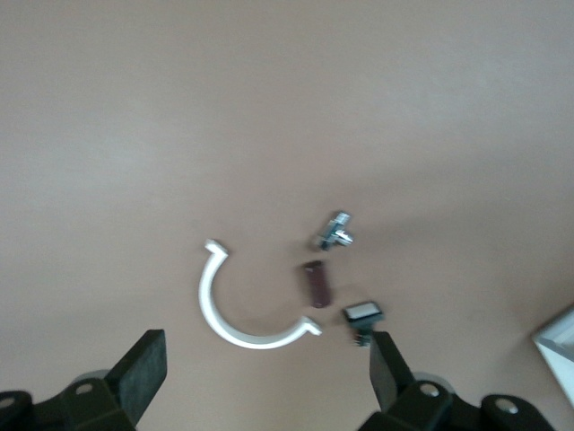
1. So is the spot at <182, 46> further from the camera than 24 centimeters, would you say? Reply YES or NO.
YES
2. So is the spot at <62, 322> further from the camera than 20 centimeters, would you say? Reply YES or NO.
YES
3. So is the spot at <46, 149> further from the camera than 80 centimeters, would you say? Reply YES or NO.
NO
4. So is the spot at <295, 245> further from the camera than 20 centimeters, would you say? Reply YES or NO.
YES
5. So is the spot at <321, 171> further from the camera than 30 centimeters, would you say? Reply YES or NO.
YES
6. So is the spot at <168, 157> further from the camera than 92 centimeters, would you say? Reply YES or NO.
NO
